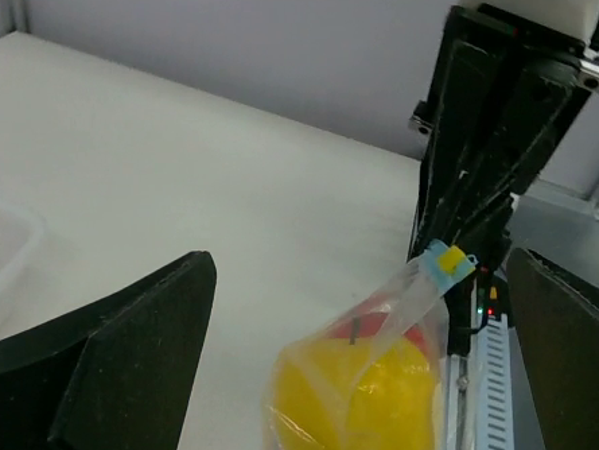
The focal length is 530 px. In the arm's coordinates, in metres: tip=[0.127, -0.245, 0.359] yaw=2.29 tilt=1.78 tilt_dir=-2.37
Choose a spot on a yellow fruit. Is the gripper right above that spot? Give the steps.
Yellow fruit: pixel (350, 404)
Going straight down, the gripper lands at: (303, 441)
Offset right in the image ≈ 0.015 m
Offset up in the image ≈ 0.007 m
Image right, in the arm's axes = (cos(yaw), sin(yaw)) = (cos(2.29), sin(2.29)) = (-0.659, 0.752)
Image up, in the arm's axes = (-sin(yaw), cos(yaw)) = (-0.752, -0.659)
Move = offset right × image right + offset up × image up = 0.015 × (-0.659, 0.752) + 0.007 × (-0.752, -0.659) = (-0.015, 0.007) m
Target = tip + move = (0.127, -0.245) + (-0.015, 0.007) = (0.112, -0.238) m
Distance to move = √((-0.015)² + 0.007²) = 0.017 m
Lined up (within 0.02 m)? 0.017 < 0.02, so yes
